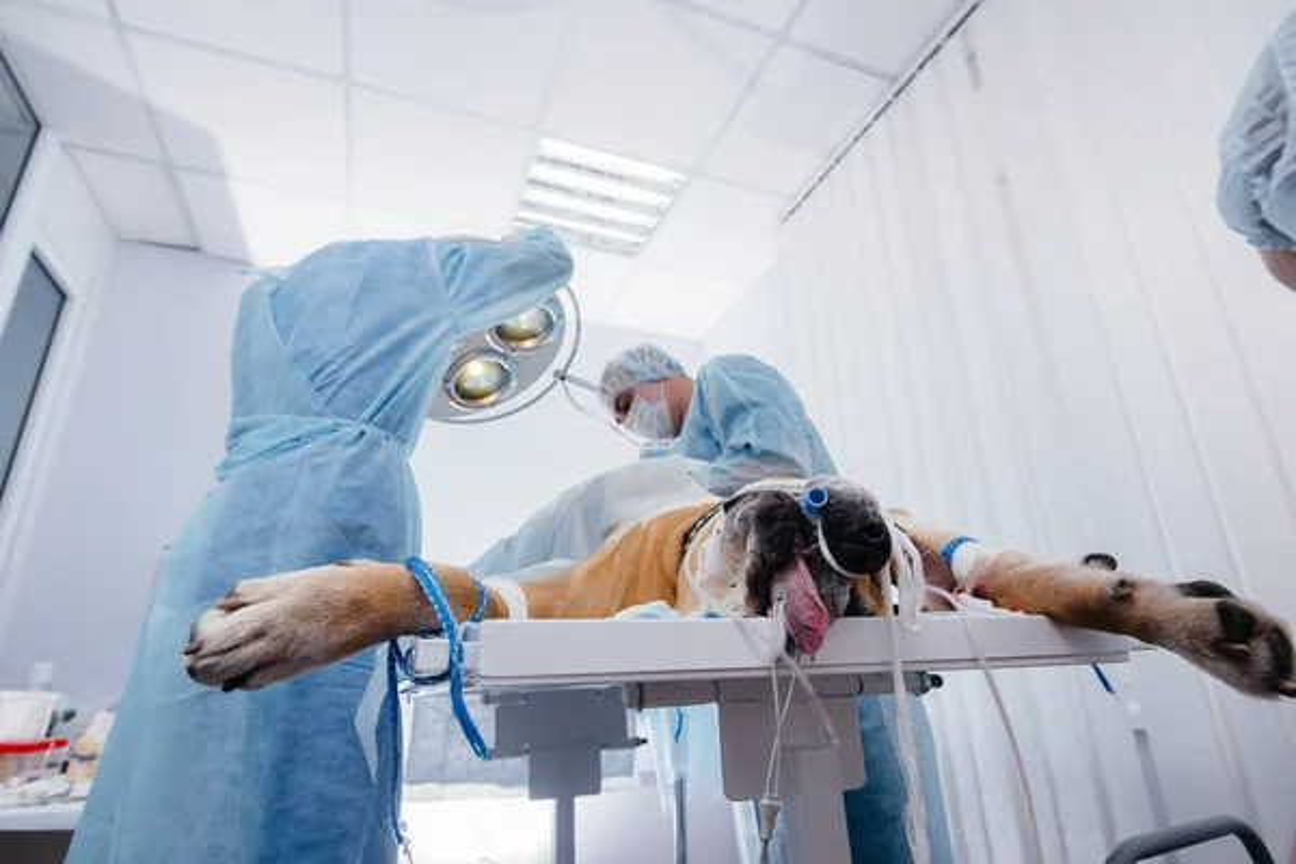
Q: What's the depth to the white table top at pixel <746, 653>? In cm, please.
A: around 76.9 cm
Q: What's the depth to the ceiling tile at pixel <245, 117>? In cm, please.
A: around 225.6 cm
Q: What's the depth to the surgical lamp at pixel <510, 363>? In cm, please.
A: around 179.4 cm
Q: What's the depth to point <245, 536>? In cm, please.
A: around 120.8 cm
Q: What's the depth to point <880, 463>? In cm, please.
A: around 208.3 cm
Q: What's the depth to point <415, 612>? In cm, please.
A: around 83.0 cm
